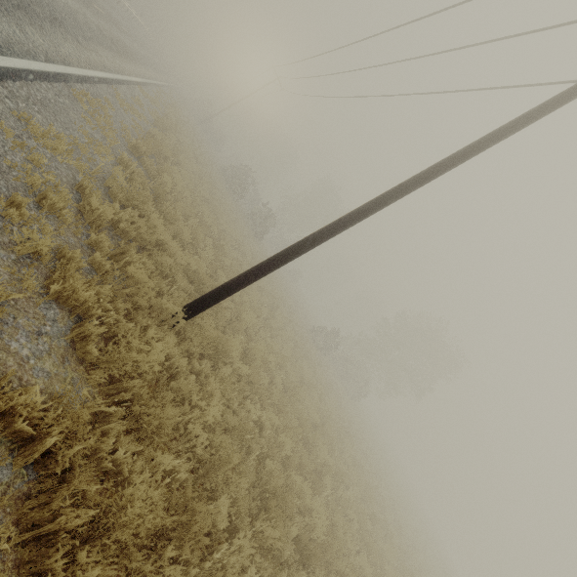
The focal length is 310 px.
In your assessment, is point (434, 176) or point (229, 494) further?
point (434, 176)

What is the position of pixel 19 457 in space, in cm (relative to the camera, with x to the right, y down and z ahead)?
(-224, 140, 258)

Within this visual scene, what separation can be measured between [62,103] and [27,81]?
42.7 inches

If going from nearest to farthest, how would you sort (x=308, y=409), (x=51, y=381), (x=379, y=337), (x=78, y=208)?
1. (x=51, y=381)
2. (x=78, y=208)
3. (x=308, y=409)
4. (x=379, y=337)

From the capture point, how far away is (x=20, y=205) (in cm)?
397

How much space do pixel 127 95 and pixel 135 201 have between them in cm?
995

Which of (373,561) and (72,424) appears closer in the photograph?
(72,424)

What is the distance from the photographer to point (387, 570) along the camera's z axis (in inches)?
407

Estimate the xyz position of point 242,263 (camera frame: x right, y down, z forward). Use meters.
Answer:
(-2.41, -1.33, 16.20)

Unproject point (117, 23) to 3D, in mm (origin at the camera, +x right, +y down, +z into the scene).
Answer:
(-11615, -17957, 20894)

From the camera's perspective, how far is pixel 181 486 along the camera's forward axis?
433 centimetres

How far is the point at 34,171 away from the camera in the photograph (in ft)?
15.8

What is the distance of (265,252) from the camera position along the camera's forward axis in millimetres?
29977

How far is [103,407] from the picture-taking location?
142 inches

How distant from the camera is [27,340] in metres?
3.24

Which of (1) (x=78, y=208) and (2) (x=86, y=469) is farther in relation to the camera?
(1) (x=78, y=208)

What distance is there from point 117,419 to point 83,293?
5.26ft

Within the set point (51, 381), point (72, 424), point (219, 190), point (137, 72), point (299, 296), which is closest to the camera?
point (72, 424)

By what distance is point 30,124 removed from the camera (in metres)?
5.24

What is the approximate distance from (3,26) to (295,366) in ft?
43.1
